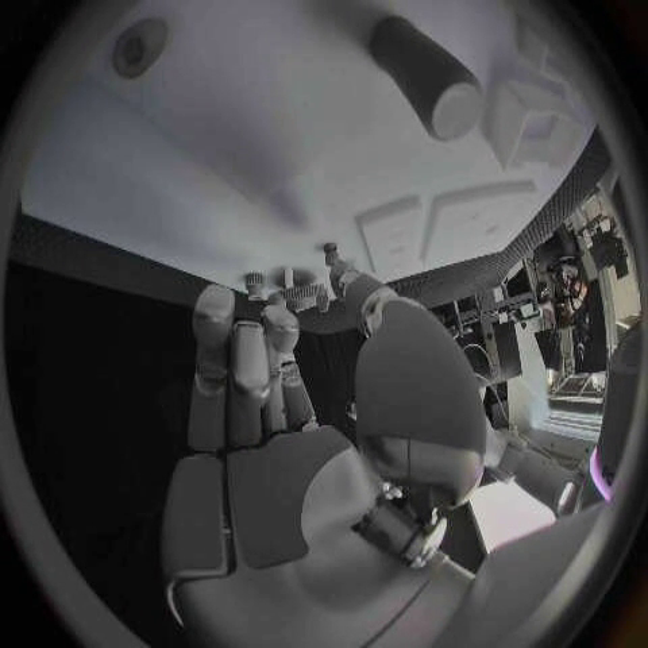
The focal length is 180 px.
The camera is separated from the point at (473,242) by 168 millimeters.
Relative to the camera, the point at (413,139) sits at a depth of 68 millimeters.
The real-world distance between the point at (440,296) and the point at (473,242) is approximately 295 millimeters.
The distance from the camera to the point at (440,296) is 427 millimeters.
